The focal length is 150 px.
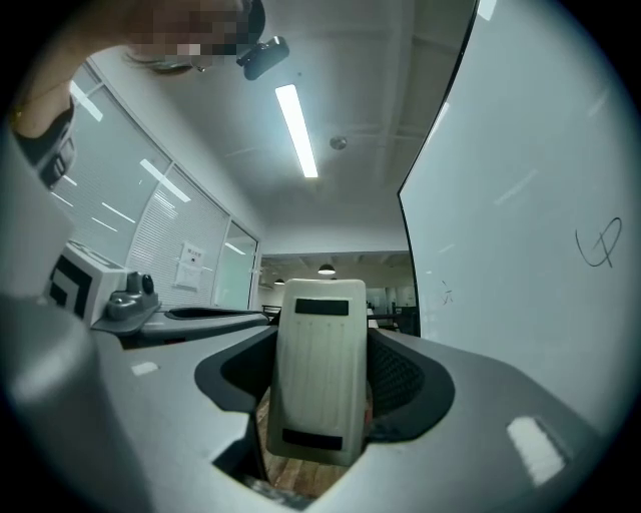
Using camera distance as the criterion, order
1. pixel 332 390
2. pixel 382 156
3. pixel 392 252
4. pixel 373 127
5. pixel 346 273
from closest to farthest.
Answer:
pixel 332 390 → pixel 373 127 → pixel 382 156 → pixel 392 252 → pixel 346 273

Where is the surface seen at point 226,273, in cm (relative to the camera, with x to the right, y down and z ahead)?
(-143.1, 29.3, 203.1)

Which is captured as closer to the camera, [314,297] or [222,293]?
[314,297]

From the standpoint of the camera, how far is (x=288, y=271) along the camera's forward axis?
4918 mm

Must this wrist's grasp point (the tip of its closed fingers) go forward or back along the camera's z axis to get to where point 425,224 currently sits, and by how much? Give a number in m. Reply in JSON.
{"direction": "forward", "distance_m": 0.373}

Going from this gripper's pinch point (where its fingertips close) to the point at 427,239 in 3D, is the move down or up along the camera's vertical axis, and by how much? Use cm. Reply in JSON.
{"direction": "up", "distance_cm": 10.1}

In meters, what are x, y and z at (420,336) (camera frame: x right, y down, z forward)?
(0.372, 0.315, 0.473)

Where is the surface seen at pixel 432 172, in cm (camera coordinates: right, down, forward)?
(36.9, -27.2, 40.6)

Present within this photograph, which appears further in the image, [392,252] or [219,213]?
[392,252]

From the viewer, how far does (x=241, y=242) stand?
241.0cm

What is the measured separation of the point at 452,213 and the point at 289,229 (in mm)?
2841

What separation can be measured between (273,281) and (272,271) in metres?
0.344

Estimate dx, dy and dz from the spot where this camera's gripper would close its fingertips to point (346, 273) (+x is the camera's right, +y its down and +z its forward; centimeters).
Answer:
(74.4, 55.5, 452.7)

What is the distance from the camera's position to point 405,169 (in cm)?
231.6

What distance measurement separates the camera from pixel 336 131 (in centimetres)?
177.1

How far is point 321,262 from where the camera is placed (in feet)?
14.378

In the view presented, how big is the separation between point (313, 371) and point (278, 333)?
0.030 meters

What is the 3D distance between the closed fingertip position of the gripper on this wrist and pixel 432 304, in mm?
510

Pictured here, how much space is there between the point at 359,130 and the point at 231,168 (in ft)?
6.624

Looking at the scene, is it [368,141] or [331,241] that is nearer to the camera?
[368,141]

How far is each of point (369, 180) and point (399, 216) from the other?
0.930m

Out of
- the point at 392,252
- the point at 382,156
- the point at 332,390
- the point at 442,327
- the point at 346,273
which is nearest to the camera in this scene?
the point at 332,390

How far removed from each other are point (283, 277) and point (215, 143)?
404.9 centimetres

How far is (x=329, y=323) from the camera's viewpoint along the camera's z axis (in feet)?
0.272

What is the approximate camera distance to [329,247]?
2.760 m

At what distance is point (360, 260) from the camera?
4.258 metres

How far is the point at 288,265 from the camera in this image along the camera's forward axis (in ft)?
16.158
